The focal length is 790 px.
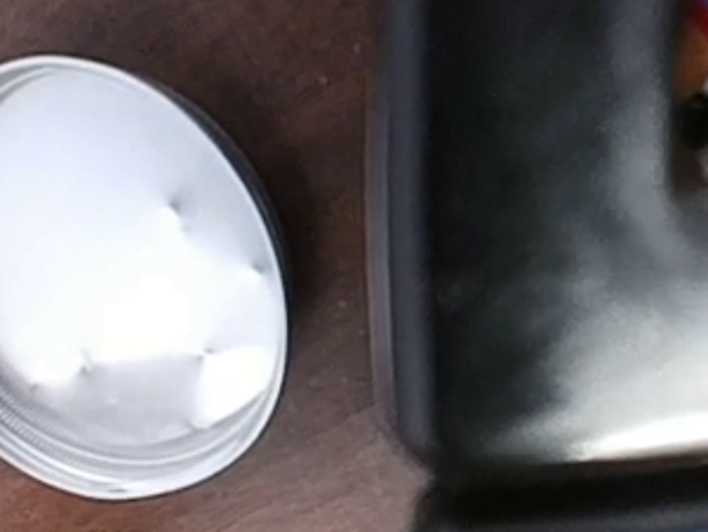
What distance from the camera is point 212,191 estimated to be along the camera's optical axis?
0.145 meters

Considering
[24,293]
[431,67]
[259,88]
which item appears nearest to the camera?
[431,67]

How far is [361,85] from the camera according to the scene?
0.136m

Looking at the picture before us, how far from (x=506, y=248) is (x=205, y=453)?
125mm

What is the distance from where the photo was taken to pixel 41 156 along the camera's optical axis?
0.149m

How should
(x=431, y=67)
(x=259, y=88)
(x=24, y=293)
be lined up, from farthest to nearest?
(x=24, y=293), (x=259, y=88), (x=431, y=67)

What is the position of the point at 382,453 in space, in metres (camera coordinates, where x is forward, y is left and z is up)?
(0.158, -0.005, -0.038)

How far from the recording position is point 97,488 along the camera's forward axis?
0.159 meters

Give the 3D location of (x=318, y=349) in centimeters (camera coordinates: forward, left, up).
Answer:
(15.3, 0.7, -1.6)

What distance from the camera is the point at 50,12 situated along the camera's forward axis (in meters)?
0.139

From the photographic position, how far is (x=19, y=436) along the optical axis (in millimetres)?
163

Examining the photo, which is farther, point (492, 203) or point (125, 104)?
point (125, 104)

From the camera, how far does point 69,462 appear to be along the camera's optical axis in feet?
0.532

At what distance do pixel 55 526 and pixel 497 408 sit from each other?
0.163 meters

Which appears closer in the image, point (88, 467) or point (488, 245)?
point (488, 245)

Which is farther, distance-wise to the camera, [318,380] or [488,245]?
[318,380]

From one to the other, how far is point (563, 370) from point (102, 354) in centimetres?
13.2

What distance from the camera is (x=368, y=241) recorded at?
0.475ft

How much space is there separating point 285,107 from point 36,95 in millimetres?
51

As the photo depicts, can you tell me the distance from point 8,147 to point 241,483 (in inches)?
3.29

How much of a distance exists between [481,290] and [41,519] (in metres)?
0.168

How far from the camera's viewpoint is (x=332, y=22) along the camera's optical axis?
13.3 cm

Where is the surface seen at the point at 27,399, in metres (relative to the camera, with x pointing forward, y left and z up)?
(0.166, 0.073, -0.030)
